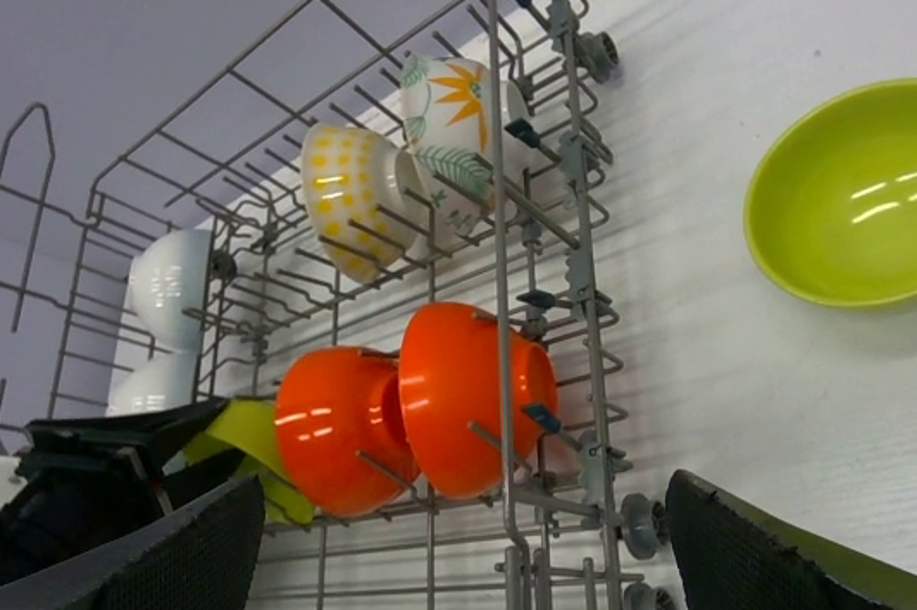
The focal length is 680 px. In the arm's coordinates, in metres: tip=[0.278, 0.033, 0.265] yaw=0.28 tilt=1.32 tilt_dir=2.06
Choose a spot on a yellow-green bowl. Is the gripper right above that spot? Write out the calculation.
Yellow-green bowl: at (874, 202)
Where the gripper would land: (801, 567)
Error right in the image ≈ 0.071 m
Error up in the image ≈ 0.168 m
Image right, in the arm's axes = (cos(yaw), sin(yaw)) = (cos(0.28), sin(0.28)) = (0.961, 0.276)
Image up, in the arm's axes = (-sin(yaw), cos(yaw)) = (-0.276, 0.961)
Move = error right × image right + error up × image up = 0.071 × (0.961, 0.276) + 0.168 × (-0.276, 0.961) = (0.022, 0.181) m
Goal = tip + move = (0.278, 0.033) + (0.022, 0.181) = (0.300, 0.214) m
Length of the move = √(0.022² + 0.181²) = 0.182 m
Lined up (within 0.02 m)? 0.182 ≥ 0.02, so no
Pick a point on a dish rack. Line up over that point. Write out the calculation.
Dish rack: at (514, 548)
Where the gripper would land: (801, 567)
Error right in the image ≈ -0.060 m
Error up in the image ≈ -0.002 m
Image right, in the arm's axes = (cos(yaw), sin(yaw)) = (cos(0.28), sin(0.28)) = (0.961, 0.276)
Image up, in the arm's axes = (-sin(yaw), cos(yaw)) = (-0.276, 0.961)
Move = error right × image right + error up × image up = -0.060 × (0.961, 0.276) + (-0.002) × (-0.276, 0.961) = (-0.057, -0.018) m
Goal = tip + move = (0.278, 0.033) + (-0.057, -0.018) = (0.221, 0.015) m
Length of the move = √((-0.057)² + (-0.018)²) = 0.060 m
Already lined up (within 0.02 m)? 0.060 ≥ 0.02, so no
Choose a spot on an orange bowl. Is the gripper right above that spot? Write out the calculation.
Orange bowl: at (338, 405)
Where the gripper would land: (801, 567)
Error right in the image ≈ -0.201 m
Error up in the image ≈ 0.094 m
Image right, in the arm's axes = (cos(yaw), sin(yaw)) = (cos(0.28), sin(0.28)) = (0.961, 0.276)
Image up, in the arm's axes = (-sin(yaw), cos(yaw)) = (-0.276, 0.961)
Move = error right × image right + error up × image up = -0.201 × (0.961, 0.276) + 0.094 × (-0.276, 0.961) = (-0.219, 0.035) m
Goal = tip + move = (0.278, 0.033) + (-0.219, 0.035) = (0.059, 0.068) m
Length of the move = √((-0.219)² + 0.035²) = 0.222 m
Lined up (within 0.02 m)? 0.222 ≥ 0.02, so no
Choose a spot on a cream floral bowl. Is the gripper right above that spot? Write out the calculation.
Cream floral bowl: at (357, 173)
Where the gripper would land: (801, 567)
Error right in the image ≈ -0.206 m
Error up in the image ≈ 0.265 m
Image right, in the arm's axes = (cos(yaw), sin(yaw)) = (cos(0.28), sin(0.28)) = (0.961, 0.276)
Image up, in the arm's axes = (-sin(yaw), cos(yaw)) = (-0.276, 0.961)
Move = error right × image right + error up × image up = -0.206 × (0.961, 0.276) + 0.265 × (-0.276, 0.961) = (-0.271, 0.198) m
Goal = tip + move = (0.278, 0.033) + (-0.271, 0.198) = (0.007, 0.231) m
Length of the move = √((-0.271)² + 0.198²) = 0.336 m
Lined up (within 0.02 m)? 0.336 ≥ 0.02, so no
